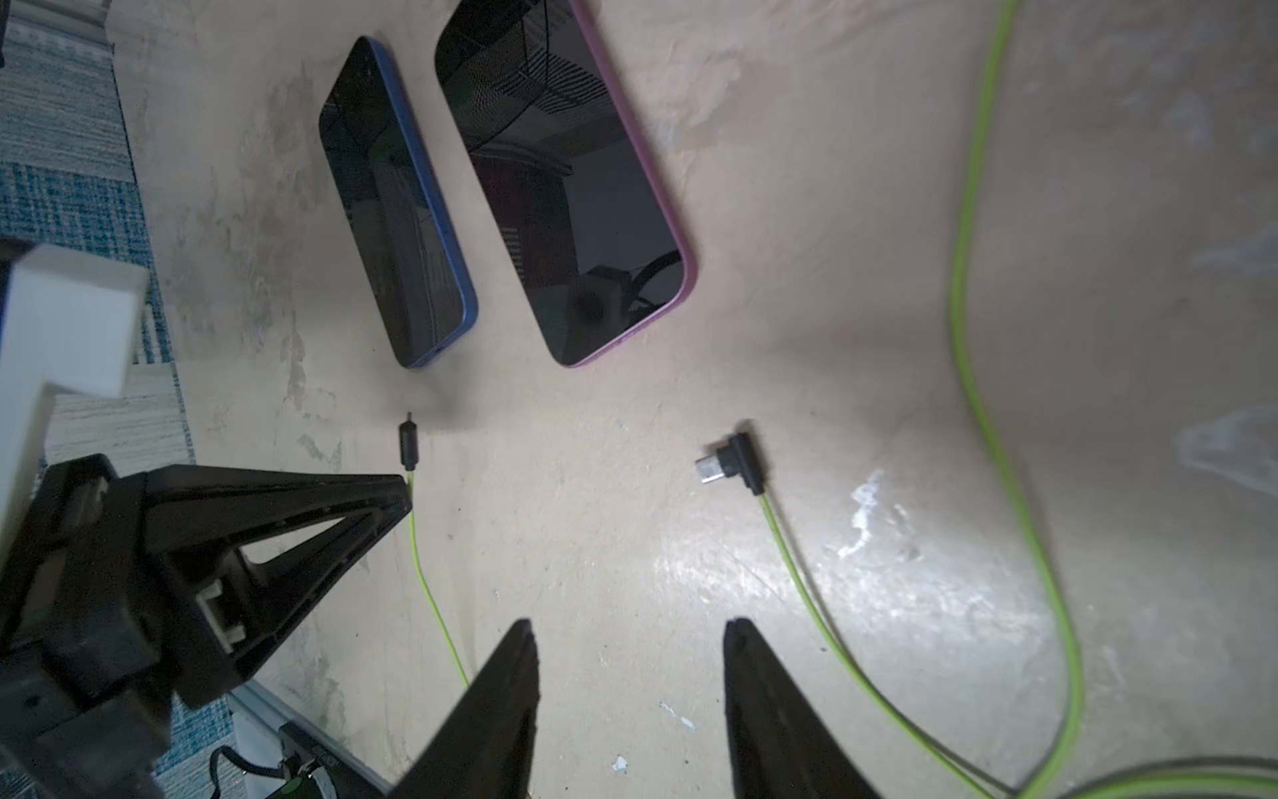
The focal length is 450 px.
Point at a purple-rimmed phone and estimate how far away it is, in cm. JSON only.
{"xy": [566, 170], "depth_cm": 17.7}
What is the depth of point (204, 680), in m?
0.153
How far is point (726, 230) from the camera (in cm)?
15.1
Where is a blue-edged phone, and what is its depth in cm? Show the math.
Location: (393, 201)
Edge pixels: (345, 62), (442, 348)
Span in pixels = sqrt((442 - 345)^2 + (348 - 62)^2) = 302 px
Real span ≈ 15.5 cm
Depth = focal length * real span / span in pixels = 450 * 15.5 / 302 = 23.1 cm
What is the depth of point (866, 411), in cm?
13.6
